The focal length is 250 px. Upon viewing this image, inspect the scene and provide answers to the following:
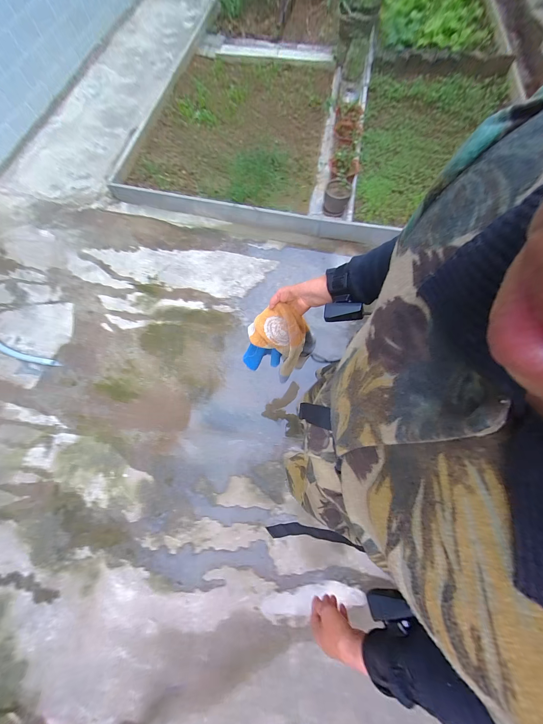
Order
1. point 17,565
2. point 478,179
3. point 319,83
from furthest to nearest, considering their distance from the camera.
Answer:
point 319,83, point 17,565, point 478,179

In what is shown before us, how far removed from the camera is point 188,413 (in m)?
1.397

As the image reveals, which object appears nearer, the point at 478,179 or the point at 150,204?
the point at 478,179

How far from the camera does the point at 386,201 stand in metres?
1.791

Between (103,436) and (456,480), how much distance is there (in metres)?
1.618

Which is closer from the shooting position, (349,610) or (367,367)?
(367,367)

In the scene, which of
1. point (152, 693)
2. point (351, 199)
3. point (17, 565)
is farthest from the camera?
point (351, 199)

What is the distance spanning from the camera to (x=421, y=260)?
0.184 meters

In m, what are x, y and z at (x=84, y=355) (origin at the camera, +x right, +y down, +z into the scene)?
(-1.153, -0.041, 1.555)

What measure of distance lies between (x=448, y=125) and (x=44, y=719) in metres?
4.049

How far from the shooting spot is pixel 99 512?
123.5cm

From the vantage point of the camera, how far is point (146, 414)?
1397 millimetres

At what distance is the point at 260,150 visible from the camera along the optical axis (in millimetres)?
2022

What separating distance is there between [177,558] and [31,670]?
0.672m

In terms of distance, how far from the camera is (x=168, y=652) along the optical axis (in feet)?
3.481

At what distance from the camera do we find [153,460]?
132.1 centimetres

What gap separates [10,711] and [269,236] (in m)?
2.638

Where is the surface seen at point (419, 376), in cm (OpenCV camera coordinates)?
(9.4, 0.9, 15.9)

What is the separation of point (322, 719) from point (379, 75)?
12.314ft

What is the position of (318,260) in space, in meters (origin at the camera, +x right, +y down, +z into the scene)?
(0.324, -0.695, 1.724)

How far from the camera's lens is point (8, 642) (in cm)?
107.8

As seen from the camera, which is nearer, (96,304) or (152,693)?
(152,693)

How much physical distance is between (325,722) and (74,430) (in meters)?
1.728
